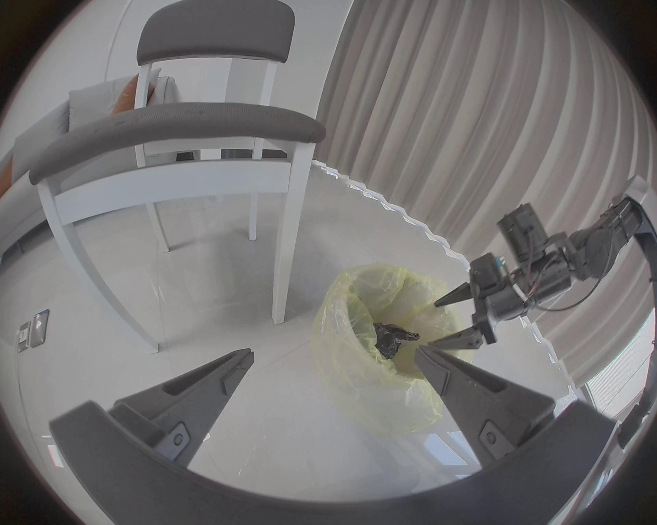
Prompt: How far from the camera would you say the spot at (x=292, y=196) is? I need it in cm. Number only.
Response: 23

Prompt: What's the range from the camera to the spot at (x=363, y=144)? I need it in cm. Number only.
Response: 136

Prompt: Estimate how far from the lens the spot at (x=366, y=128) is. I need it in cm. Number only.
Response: 127

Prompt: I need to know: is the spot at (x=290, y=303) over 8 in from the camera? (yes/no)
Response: yes

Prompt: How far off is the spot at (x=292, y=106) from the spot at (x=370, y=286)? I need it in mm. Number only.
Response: 2064

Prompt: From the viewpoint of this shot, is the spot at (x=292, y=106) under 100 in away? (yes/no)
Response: yes

